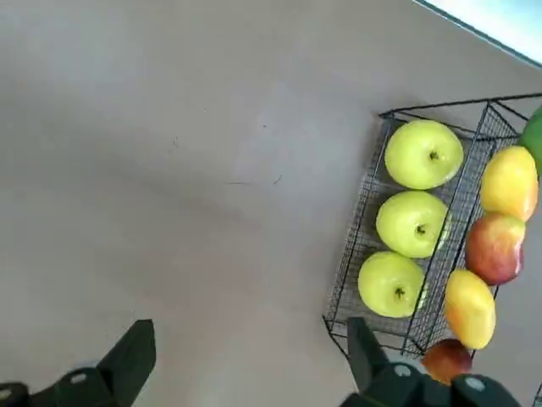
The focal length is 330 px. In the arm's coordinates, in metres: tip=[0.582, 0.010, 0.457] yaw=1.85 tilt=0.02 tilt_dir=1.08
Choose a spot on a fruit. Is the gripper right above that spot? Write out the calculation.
Fruit: at (509, 191)
Going straight down, the gripper lands at: (264, 203)
Gap right in the image ~ 0.298 m
Gap up in the image ~ 0.037 m
Image right, in the arm's axes = (cos(yaw), sin(yaw)) = (cos(1.85), sin(1.85)) = (-0.276, 0.961)
Image up, in the arm's axes = (-sin(yaw), cos(yaw)) = (-0.961, -0.276)
Move = gap right * image right + gap up * image up = 0.298 * (-0.276, 0.961) + 0.037 * (-0.961, -0.276) = (-0.118, 0.276) m
Goal = tip + move = (0.582, 0.010) + (-0.118, 0.276) = (0.464, 0.286) m
Length of the move = sqrt((-0.118)**2 + 0.276**2) = 0.300 m
Lined up (within 0.02 m)? 0.300 >= 0.02, so no
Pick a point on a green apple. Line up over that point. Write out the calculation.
Green apple: at (424, 150)
Going straight down, the gripper lands at: (264, 203)
Gap right in the image ~ 0.244 m
Gap up in the image ~ 0.090 m
Image right, in the arm's axes = (cos(yaw), sin(yaw)) = (cos(1.85), sin(1.85)) = (-0.276, 0.961)
Image up, in the arm's axes = (-sin(yaw), cos(yaw)) = (-0.961, -0.276)
Move = gap right * image right + gap up * image up = 0.244 * (-0.276, 0.961) + 0.090 * (-0.961, -0.276) = (-0.154, 0.210) m
Goal = tip + move = (0.582, 0.010) + (-0.154, 0.210) = (0.428, 0.220) m
Length of the move = sqrt((-0.154)**2 + 0.210**2) = 0.260 m
Lined up before the move (within 0.02 m)? 0.260 >= 0.02, so no
